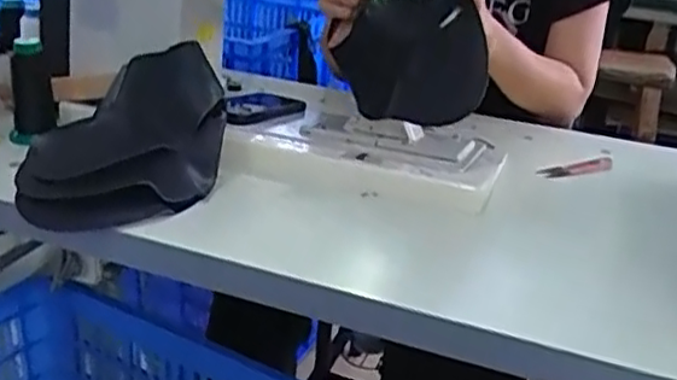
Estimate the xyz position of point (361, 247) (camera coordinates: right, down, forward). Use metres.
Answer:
(0.026, 0.066, 0.863)

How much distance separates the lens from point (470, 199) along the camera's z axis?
2.483 feet

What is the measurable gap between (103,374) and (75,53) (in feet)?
1.39

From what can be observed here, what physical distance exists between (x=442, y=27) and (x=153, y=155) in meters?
0.37

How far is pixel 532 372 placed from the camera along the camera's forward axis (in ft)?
1.99

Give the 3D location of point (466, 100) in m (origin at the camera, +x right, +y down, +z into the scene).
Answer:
(0.157, -0.110, 0.932)

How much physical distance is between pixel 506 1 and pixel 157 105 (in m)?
0.59

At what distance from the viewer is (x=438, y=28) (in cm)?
89.7

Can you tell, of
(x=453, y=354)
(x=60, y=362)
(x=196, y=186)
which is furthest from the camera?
(x=60, y=362)

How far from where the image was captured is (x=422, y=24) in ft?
2.96

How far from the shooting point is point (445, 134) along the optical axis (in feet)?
3.18

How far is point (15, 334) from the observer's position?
0.93m

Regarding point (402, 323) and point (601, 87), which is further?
point (601, 87)

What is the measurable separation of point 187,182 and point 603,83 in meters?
1.57

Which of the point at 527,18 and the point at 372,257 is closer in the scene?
the point at 372,257

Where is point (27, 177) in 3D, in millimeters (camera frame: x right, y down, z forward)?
(-314, -12, 755)

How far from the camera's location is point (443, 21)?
2.991 ft

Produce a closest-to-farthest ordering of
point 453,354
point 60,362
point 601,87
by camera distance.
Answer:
point 453,354 → point 60,362 → point 601,87

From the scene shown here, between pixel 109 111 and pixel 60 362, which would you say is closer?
pixel 109 111

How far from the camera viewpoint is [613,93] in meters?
2.08

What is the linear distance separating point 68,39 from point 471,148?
0.56 m

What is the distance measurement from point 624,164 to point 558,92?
0.464 ft

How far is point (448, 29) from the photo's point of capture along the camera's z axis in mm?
909
